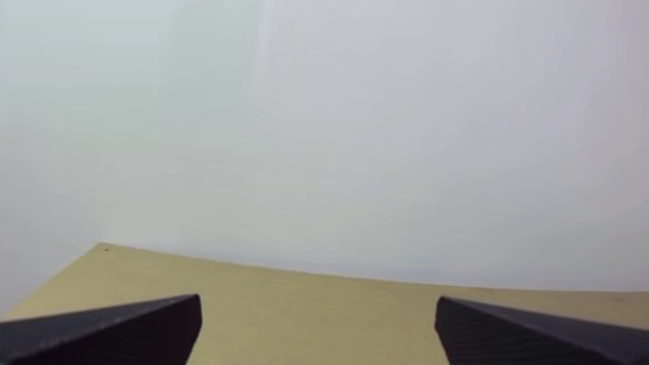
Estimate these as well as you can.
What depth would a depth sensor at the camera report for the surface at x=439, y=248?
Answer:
~60.0 centimeters
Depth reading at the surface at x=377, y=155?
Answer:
~56.7 centimeters
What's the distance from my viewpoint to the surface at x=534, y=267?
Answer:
~62.6 centimeters
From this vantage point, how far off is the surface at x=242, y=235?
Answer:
~56.2 centimeters
